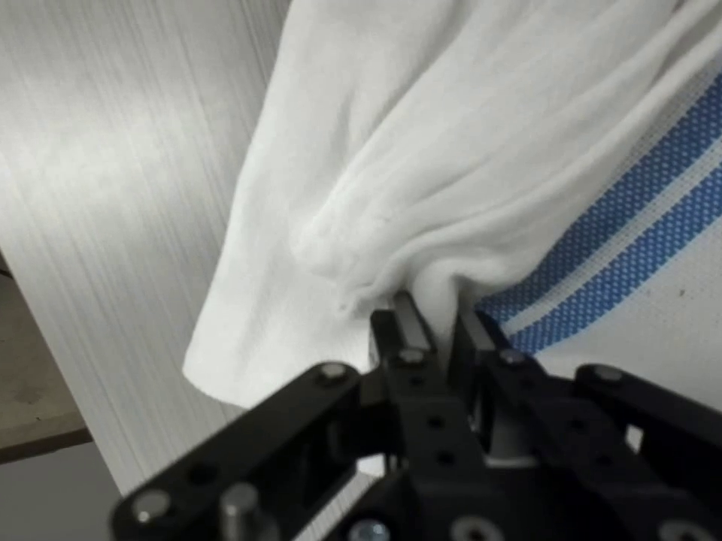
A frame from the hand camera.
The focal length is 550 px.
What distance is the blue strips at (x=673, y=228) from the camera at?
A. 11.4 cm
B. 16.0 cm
B
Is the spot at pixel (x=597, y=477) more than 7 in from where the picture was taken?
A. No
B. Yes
A
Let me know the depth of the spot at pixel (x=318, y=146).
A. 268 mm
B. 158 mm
B
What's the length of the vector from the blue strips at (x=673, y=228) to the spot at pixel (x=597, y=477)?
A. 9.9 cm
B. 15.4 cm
A
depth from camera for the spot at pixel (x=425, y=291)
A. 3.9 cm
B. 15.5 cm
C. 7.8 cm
B
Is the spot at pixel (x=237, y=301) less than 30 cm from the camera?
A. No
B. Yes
B
